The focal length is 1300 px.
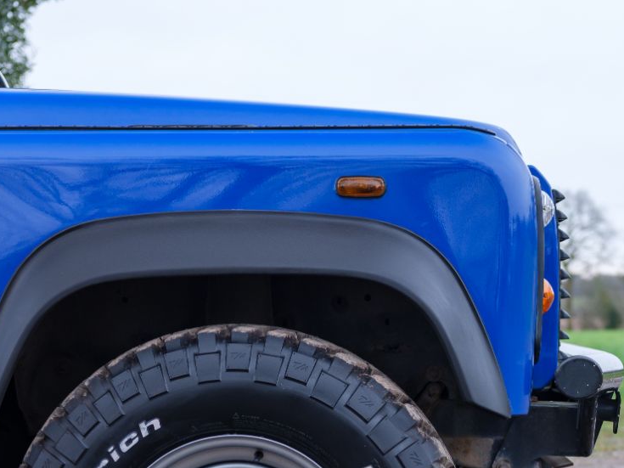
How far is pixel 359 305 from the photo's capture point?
3.76 meters

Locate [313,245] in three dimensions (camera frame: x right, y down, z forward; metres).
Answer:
(0.00, 0.03, 3.32)

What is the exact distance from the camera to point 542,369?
370cm

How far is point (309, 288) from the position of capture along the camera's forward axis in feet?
12.4

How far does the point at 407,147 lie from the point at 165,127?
0.63 metres

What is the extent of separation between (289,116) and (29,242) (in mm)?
757

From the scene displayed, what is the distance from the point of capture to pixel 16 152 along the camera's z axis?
3.33 metres

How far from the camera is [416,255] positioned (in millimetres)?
3328

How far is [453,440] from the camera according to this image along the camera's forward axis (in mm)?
3745

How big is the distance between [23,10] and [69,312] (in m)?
11.0

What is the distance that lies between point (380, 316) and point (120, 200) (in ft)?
2.90

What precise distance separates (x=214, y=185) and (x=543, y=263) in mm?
1014

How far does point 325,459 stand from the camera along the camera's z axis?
3279mm

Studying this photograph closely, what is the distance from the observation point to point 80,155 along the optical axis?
131 inches

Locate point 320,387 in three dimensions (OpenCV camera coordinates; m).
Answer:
(0.02, 0.39, 3.27)

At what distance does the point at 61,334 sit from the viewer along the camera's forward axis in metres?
3.74

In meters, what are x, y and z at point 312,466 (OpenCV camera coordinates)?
(0.00, 0.60, 3.29)

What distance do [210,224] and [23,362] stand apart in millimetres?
735
